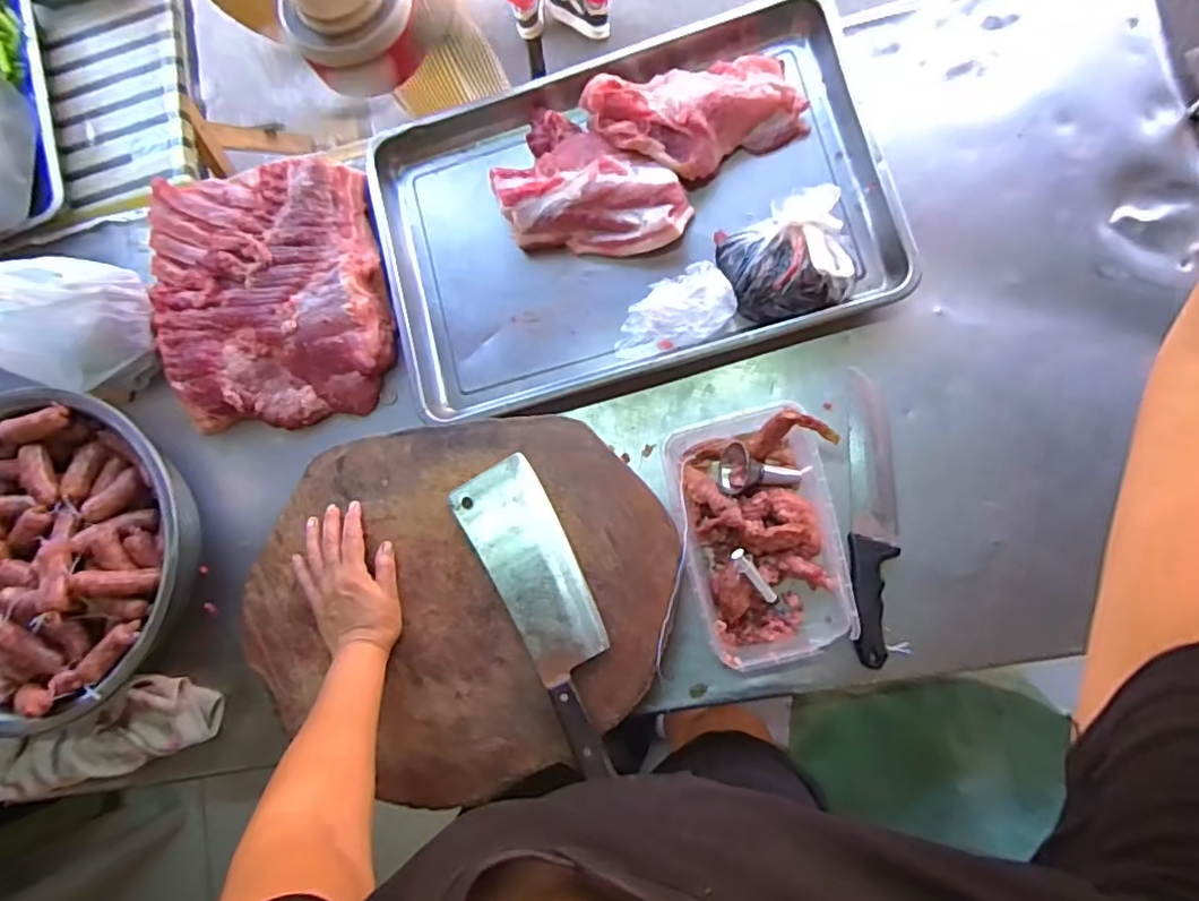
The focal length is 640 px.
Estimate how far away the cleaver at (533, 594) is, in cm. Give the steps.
Edges: (469, 479), (615, 775)
True span across the line of sight ≈ 33.2 cm
Span in the image = √((615 − 469)² + (775 − 479)²) = 330 px
Depth = focal length × true span / span in the image = 640 × 33.2 / 330 = 64.4 cm
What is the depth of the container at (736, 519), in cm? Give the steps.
Edges: (730, 415), (795, 661)
True span across the line of sight ≈ 27.3 cm
Span in the image = √((795 − 730)² + (661 − 415)²) = 254 px
Depth = focal length × true span / span in the image = 640 × 27.3 / 254 = 68.8 cm
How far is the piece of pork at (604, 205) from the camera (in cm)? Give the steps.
Edges: (499, 205), (693, 206)
True span across the line of sight ≈ 22.9 cm
Span in the image = √((693 − 499)² + (206 − 205)²) = 194 px
Depth = focal length × true span / span in the image = 640 × 22.9 / 194 = 75.5 cm
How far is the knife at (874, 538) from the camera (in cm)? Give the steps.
Edges: (864, 374), (879, 668)
True span across the line of sight ≈ 32.1 cm
Span in the image = √((879 − 864)² + (668 − 374)²) = 294 px
Depth = focal length × true span / span in the image = 640 × 32.1 / 294 = 69.9 cm
